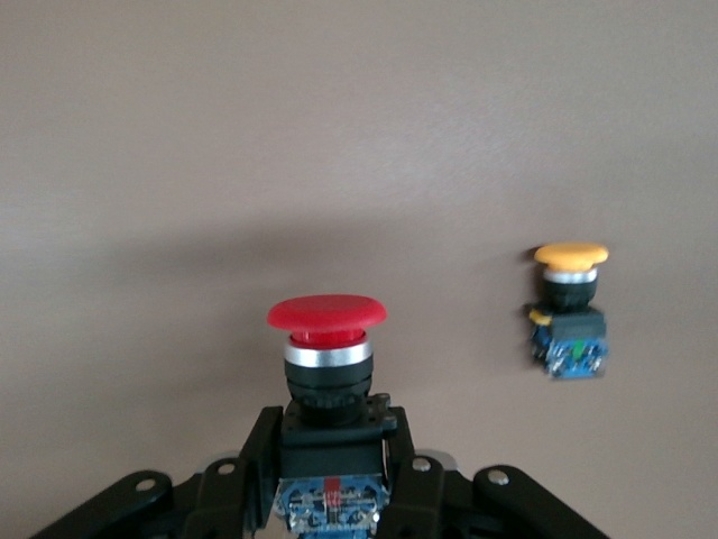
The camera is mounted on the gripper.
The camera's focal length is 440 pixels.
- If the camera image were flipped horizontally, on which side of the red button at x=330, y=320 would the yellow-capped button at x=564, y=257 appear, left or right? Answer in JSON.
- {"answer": "left"}
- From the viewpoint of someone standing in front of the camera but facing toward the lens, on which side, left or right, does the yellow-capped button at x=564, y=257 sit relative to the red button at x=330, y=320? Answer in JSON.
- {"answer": "left"}
